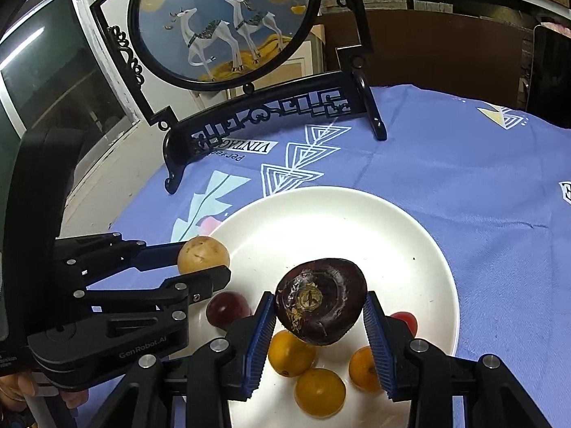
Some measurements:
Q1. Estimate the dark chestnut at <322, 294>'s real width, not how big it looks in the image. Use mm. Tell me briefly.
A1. About 44 mm, judging by the image.

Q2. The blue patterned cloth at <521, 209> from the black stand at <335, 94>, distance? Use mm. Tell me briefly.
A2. Estimated: 321 mm.

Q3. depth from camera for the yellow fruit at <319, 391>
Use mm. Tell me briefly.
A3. Maybe 142 mm.

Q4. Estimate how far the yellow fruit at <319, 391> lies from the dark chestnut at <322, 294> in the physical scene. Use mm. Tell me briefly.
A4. approx 83 mm

